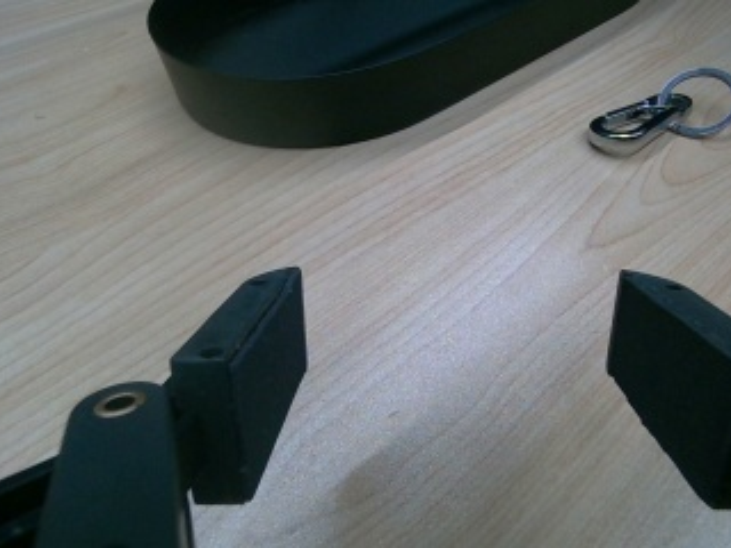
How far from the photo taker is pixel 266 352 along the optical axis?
0.262ft

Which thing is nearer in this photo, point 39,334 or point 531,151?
point 39,334

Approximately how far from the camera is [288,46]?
0.261 metres

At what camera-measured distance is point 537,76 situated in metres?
0.225

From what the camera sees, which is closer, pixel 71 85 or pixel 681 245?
pixel 681 245

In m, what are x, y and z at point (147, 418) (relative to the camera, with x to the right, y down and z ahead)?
(-0.027, 0.018, 0.063)

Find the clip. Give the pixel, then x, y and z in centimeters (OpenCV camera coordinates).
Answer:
(647, 113), at (11.3, -6.5, 18.8)

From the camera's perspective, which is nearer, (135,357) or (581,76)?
(135,357)

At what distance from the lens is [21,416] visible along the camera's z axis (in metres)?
0.145

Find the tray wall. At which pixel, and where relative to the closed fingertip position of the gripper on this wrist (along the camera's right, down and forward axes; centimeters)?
(325, 108), offset (-3.5, -7.1, 8.1)

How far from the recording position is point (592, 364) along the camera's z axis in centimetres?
13.2

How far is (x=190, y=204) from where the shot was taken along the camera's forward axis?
194 mm

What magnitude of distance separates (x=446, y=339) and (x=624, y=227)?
7.5 centimetres

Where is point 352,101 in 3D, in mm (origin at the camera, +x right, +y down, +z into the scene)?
(-4, -67, 193)

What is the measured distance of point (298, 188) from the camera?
19.3 cm

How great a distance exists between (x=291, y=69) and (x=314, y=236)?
0.114 meters

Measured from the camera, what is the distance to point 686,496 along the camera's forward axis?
0.108 metres

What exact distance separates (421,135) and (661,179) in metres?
0.094
